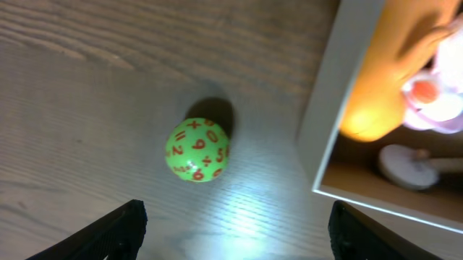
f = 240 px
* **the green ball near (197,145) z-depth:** 0.214 metres
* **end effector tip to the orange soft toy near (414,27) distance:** 0.184 metres
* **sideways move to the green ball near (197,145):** 0.032 metres left
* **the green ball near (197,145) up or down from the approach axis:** down
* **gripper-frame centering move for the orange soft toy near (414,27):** 0.131 metres right / 0.065 metres up
